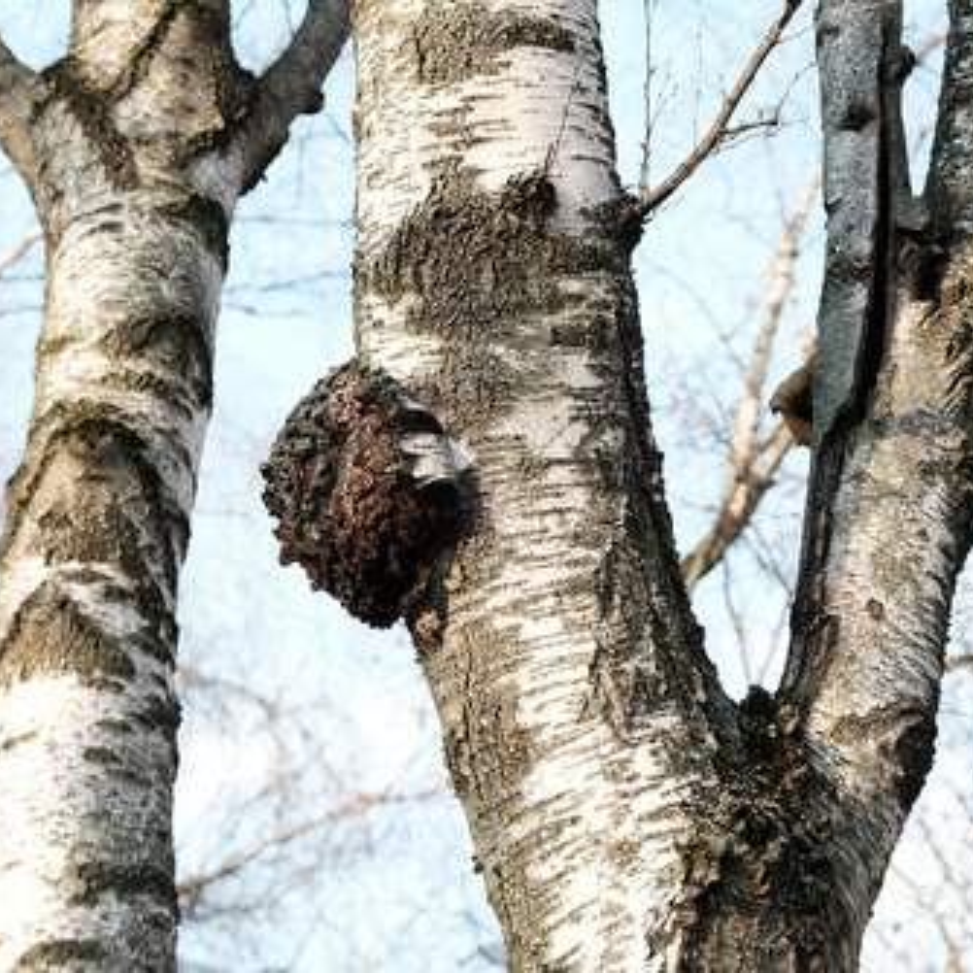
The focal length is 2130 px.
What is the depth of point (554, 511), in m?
1.961
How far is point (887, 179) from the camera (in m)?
2.251
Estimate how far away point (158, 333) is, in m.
2.697
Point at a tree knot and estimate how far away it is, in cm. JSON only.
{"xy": [362, 490], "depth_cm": 198.8}
